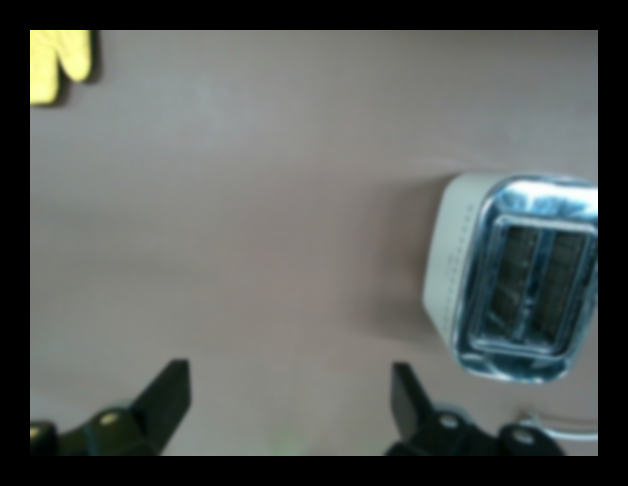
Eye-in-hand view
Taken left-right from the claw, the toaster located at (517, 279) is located 25.3 cm right.
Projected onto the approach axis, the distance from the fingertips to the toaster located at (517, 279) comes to 24.0 cm.
